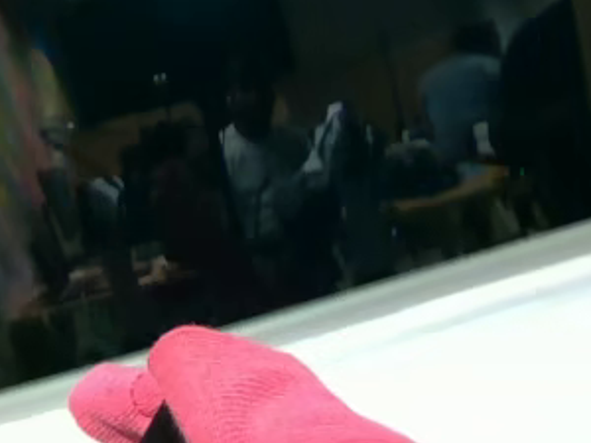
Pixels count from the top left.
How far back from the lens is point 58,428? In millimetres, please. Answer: Approx. 396 mm.
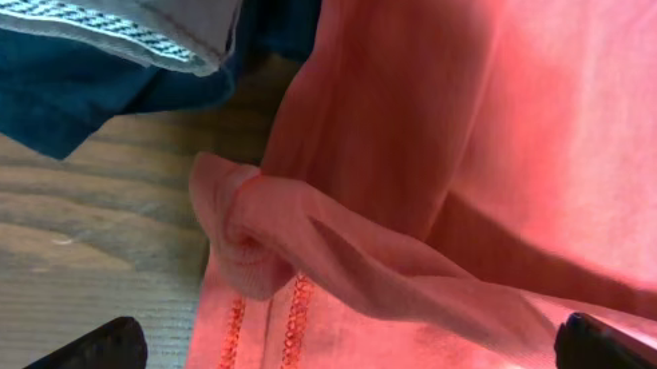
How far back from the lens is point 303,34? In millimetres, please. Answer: Approx. 140 mm.
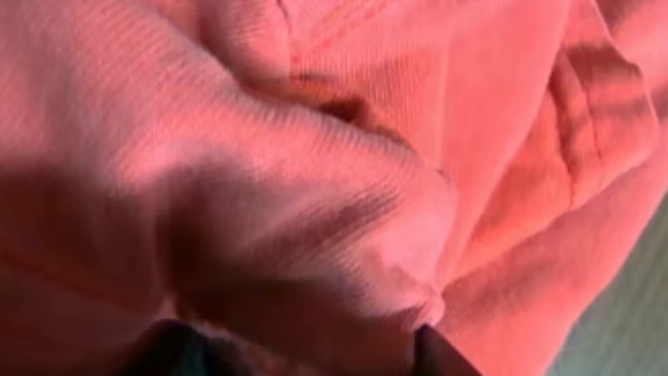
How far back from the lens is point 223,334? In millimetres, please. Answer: Approx. 95 mm.
